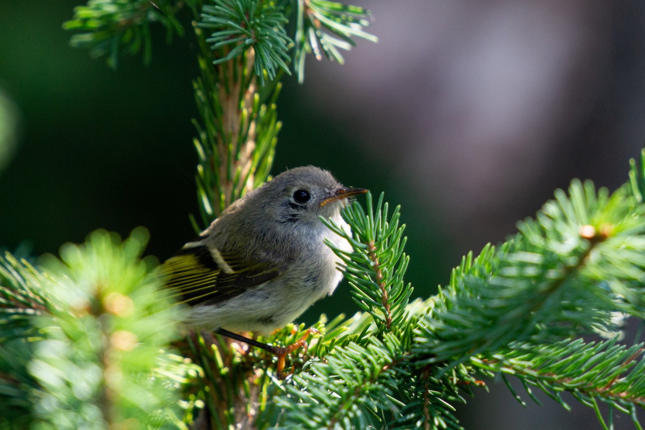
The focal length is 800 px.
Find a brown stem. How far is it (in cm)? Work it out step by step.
Position in the image: (380, 284)
Edge pixels: (370, 240), (389, 329)
Span in pixels = √((389 − 370)² + (329 − 240)²) = 91 px
Real span ≈ 2.3 cm
Distance from the camera = focal length × real span ÷ span in pixels = 800 × 2.3 ÷ 91 = 20.2 cm
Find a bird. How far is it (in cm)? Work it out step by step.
Position in the image: (263, 256)
Edge pixels: (186, 324), (346, 187)
Span in pixels = √((346 − 186)² + (324 − 187)²) = 211 px
Real span ≈ 7.7 cm
Distance from the camera = focal length × real span ÷ span in pixels = 800 × 7.7 ÷ 211 = 29.2 cm
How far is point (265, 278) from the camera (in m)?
0.283
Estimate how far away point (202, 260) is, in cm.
29.7
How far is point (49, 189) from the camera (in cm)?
39.5
